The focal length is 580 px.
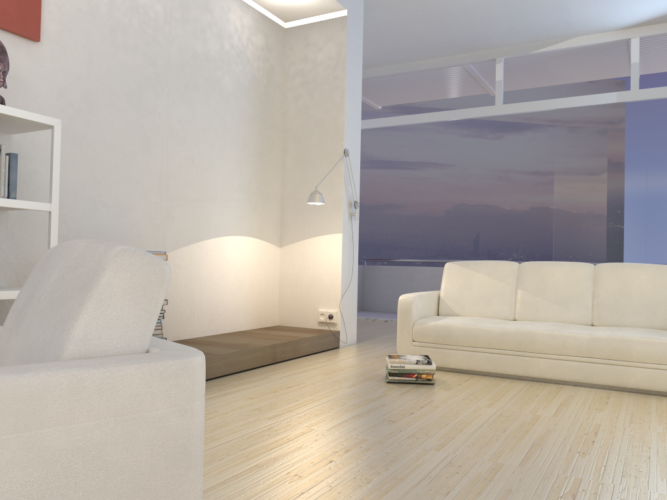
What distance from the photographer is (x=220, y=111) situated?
501cm

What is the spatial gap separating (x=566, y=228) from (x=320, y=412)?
4934mm

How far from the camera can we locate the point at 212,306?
4.95 meters

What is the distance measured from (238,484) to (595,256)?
587 cm

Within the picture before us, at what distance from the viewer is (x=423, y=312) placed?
4.73 m

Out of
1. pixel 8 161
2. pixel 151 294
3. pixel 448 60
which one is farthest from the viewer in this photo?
pixel 448 60

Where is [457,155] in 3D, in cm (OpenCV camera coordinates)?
(269, -205, 1251)

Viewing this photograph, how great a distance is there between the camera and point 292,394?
3528mm

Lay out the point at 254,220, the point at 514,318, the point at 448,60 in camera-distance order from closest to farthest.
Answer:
1. the point at 514,318
2. the point at 254,220
3. the point at 448,60

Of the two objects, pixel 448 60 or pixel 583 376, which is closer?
pixel 583 376

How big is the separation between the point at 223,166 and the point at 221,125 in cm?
36

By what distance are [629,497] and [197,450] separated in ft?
5.18

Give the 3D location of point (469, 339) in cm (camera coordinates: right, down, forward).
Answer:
(101, 66, 428)

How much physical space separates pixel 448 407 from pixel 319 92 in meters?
3.49

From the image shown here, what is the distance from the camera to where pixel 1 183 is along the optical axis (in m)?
2.94

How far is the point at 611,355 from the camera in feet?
12.5

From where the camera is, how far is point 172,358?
1356mm

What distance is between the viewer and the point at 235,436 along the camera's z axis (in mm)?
2655

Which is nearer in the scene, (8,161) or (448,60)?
(8,161)

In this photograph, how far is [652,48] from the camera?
23.0 feet

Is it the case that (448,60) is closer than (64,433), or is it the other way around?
(64,433)

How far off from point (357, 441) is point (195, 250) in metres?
2.61

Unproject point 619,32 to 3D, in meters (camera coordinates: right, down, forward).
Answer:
(3.32, -2.53, 6.71)
